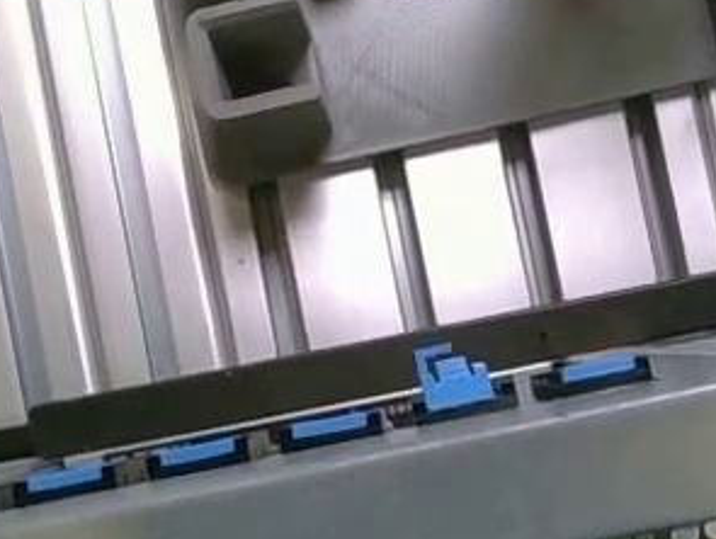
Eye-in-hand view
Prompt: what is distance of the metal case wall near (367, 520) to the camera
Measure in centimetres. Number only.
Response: 11.7

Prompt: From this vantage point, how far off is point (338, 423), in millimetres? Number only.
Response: 141

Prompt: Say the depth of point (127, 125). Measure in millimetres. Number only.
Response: 300

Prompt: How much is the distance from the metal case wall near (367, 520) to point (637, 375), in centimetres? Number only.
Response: 4.7

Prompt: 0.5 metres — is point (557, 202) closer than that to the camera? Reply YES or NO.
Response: YES

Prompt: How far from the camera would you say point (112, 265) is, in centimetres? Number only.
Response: 29.6

